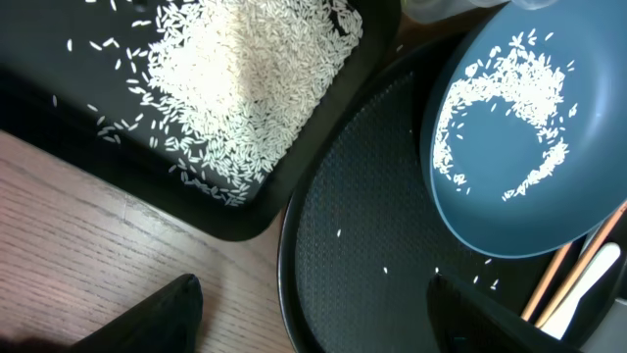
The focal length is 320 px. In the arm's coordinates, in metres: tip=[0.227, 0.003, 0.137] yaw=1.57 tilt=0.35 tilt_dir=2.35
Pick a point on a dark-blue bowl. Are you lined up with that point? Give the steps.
Dark-blue bowl: pixel (519, 226)
Spot straight below the gripper: (264, 183)
Error right in the image: about 0.215 m
Error up in the image: about -0.045 m
Image right, in the arm's axes = (cos(yaw), sin(yaw)) = (cos(1.57), sin(1.57)) = (0.001, 1.000)
Image up, in the arm's axes = (-sin(yaw), cos(yaw)) = (-1.000, 0.001)
Move = error right * image right + error up * image up = 0.215 * (0.001, 1.000) + (-0.045) * (-1.000, 0.001) = (0.045, 0.215) m
Target = tip + move = (0.227, 0.003) + (0.045, 0.215) = (0.272, 0.218) m
Distance to move = sqrt(0.045^2 + 0.215^2) = 0.220 m
Lined up (within 0.02 m)? 0.220 >= 0.02, so no
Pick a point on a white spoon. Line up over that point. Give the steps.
White spoon: pixel (555, 325)
Spot straight below the gripper: (264, 183)
Error right in the image: about 0.293 m
Error up in the image: about -0.164 m
Image right, in the arm's axes = (cos(yaw), sin(yaw)) = (cos(1.57), sin(1.57)) = (0.001, 1.000)
Image up, in the arm's axes = (-sin(yaw), cos(yaw)) = (-1.000, 0.001)
Move = error right * image right + error up * image up = 0.293 * (0.001, 1.000) + (-0.164) * (-1.000, 0.001) = (0.164, 0.293) m
Target = tip + move = (0.227, 0.003) + (0.164, 0.293) = (0.391, 0.296) m
Distance to move = sqrt(0.164^2 + 0.293^2) = 0.336 m
Lined up to begin with (within 0.02 m)? 0.336 >= 0.02, so no
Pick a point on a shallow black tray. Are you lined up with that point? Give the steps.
Shallow black tray: pixel (40, 23)
Spot straight below the gripper: (264, 183)
Error right in the image: about -0.126 m
Error up in the image: about 0.101 m
Image right, in the arm's axes = (cos(yaw), sin(yaw)) = (cos(1.57), sin(1.57)) = (0.001, 1.000)
Image up, in the arm's axes = (-sin(yaw), cos(yaw)) = (-1.000, 0.001)
Move = error right * image right + error up * image up = -0.126 * (0.001, 1.000) + 0.101 * (-1.000, 0.001) = (-0.101, -0.126) m
Target = tip + move = (0.227, 0.003) + (-0.101, -0.126) = (0.126, -0.123) m
Distance to move = sqrt((-0.101)^2 + (-0.126)^2) = 0.161 m
Lined up (within 0.02 m)? 0.161 >= 0.02, so no
